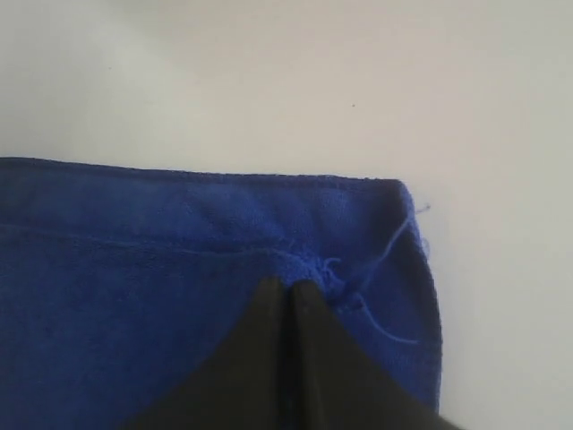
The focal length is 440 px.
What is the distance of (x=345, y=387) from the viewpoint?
70mm

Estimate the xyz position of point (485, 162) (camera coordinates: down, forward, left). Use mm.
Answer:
(-13, 180, -81)

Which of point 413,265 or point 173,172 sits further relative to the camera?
point 173,172

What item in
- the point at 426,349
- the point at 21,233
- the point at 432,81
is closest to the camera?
the point at 426,349

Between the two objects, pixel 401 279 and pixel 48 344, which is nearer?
pixel 401 279

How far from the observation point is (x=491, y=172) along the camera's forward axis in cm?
17.8

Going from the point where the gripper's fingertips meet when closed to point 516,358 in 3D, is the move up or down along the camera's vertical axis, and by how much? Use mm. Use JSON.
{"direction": "down", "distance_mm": 25}

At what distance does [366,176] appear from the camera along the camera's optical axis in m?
0.193

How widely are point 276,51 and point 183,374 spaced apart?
161mm

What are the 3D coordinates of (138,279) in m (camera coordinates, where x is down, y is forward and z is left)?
(0.039, 0.205, 0.068)

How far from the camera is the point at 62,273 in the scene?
0.218 m

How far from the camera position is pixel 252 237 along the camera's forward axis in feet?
0.639

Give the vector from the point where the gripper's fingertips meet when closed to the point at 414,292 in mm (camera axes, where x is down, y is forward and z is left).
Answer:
(5, 50, -50)

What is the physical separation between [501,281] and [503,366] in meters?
0.030

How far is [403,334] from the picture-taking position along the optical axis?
166mm

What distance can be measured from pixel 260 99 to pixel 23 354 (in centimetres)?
16.7

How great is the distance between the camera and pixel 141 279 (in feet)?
0.671

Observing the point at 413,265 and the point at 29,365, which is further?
the point at 29,365

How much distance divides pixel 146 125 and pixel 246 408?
8.07 inches

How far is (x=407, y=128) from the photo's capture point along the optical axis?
195 millimetres

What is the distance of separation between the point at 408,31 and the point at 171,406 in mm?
196

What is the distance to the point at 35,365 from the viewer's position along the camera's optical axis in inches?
8.13

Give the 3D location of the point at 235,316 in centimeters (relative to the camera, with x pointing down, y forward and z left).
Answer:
(5.0, 18.5, 2.1)

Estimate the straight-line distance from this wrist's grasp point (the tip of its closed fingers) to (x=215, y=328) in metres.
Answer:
0.076

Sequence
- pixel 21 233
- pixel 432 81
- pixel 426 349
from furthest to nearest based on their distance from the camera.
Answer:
pixel 21 233 → pixel 432 81 → pixel 426 349

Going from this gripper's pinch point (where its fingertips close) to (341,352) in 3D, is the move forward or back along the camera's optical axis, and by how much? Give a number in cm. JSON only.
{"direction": "back", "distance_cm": 3.9}

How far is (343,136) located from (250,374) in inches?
5.73
